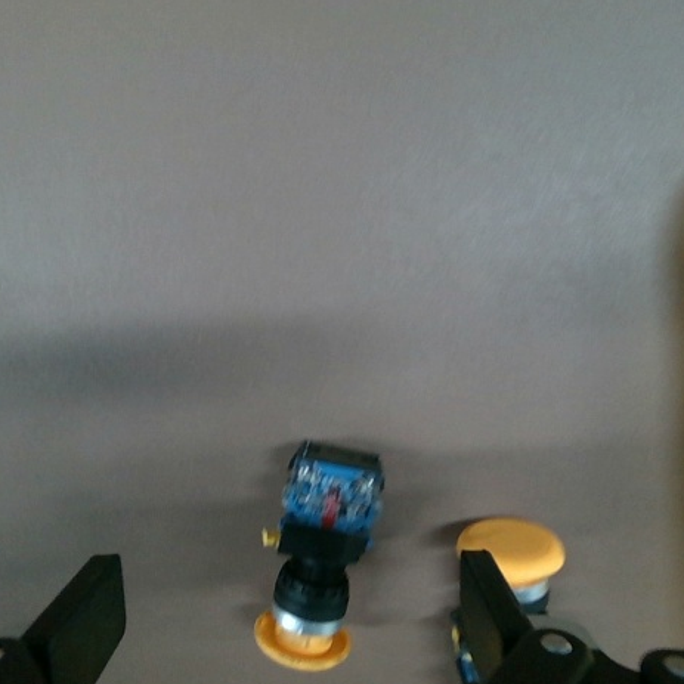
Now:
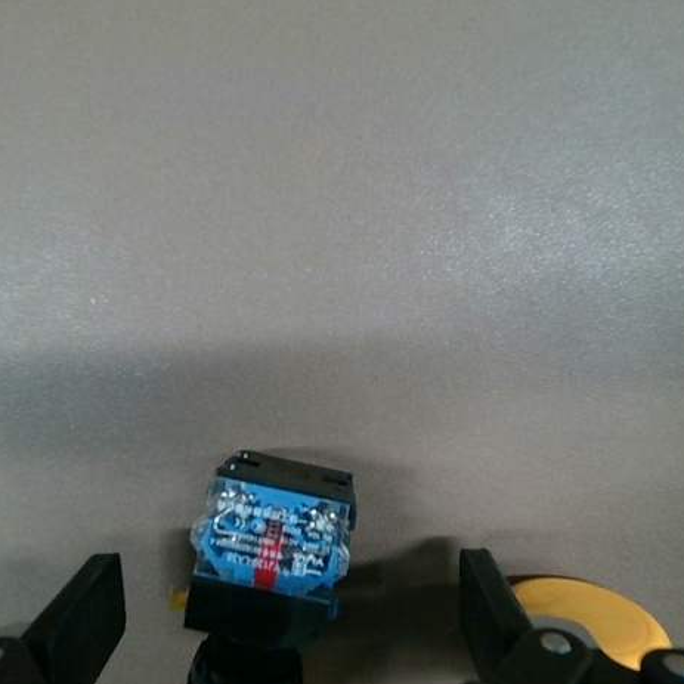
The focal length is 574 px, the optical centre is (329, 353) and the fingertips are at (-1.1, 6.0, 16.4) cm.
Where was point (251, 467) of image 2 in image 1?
[317, 452]
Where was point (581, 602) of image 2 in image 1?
[513, 532]
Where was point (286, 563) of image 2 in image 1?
[342, 513]
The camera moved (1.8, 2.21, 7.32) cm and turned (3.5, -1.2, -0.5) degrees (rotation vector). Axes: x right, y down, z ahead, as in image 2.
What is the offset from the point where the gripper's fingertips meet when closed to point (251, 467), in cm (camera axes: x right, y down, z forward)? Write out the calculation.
Same point in image 1: (317, 452)
Lens distortion: small
With the camera's turn undone = (317, 452) rotated by (-3.5, 1.2, 0.5) degrees = (328, 488)
Shift in x = 328 - 251 = 77 px
Pixels from centre = 328 - 329 = -1 px
Depth = (focal length * move right - pixels from centre * move ahead) / shift = (574 * 1.8 - (-1) * 7.32) / 77 = (1033.2 - (-7.32)) / 77 = 1040.52 / 77 = 13.5 cm
Right of the camera = (x - centre x) * depth / focal length = (251 - 329) * 13.5 / 574 = -1.8 cm
Down from the camera = (y - centre y) * depth / focal length = (467 - 353) * 13.5 / 574 = 2.7 cm
Offset = (right, down, depth) - fingertips = (-1.8, 2.7, 13.5) - (-1.1, 6.0, 16.4) = (-0.7, -3.3, -2.9) cm
Would the fingertips close on that exact spot? no
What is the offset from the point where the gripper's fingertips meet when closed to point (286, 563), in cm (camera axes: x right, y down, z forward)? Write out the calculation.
Same point in image 1: (342, 513)
Lens distortion: small
With the camera's turn undone = (342, 513) rotated by (-3.5, 1.2, 0.5) degrees = (353, 552)
Shift in x = 353 - 286 = 67 px
Pixels from centre = 353 - 329 = 24 px
Depth = (focal length * move right - pixels from centre * move ahead) / shift = (574 * 1.8 - 24 * 7.32) / 67 = (1033.2 - 175.68) / 67 = 857.52 / 67 = 12.8 cm
Right of the camera = (x - centre x) * depth / focal length = (286 - 329) * 12.8 / 574 = -1.0 cm
Down from the camera = (y - centre y) * depth / focal length = (563 - 353) * 12.8 / 574 = 4.7 cm
Offset = (right, down, depth) - fingertips = (-1.0, 4.7, 12.8) - (-1.1, 6.0, 16.4) = (0.1, -1.3, -3.6) cm
Would the fingertips close on that exact spot? maybe
